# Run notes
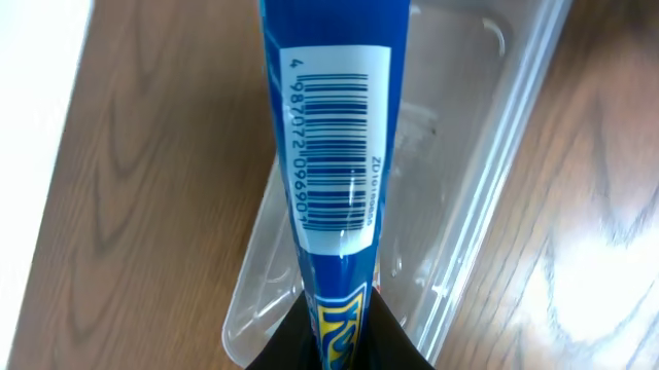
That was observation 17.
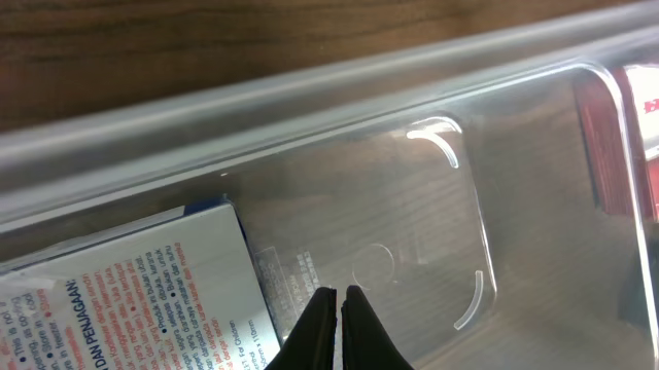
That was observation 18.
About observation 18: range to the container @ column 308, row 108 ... 13.4 centimeters
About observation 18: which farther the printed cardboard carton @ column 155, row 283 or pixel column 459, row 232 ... Pixel column 459, row 232
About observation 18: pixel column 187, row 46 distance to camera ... 11.7 centimeters
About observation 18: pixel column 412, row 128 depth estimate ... 15.2 centimeters
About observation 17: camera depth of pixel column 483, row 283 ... 27.3 centimeters
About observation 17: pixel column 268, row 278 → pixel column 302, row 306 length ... 26.3 centimeters
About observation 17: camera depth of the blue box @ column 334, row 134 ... 5.4 centimeters
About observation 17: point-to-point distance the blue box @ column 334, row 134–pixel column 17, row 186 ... 45.8 centimeters
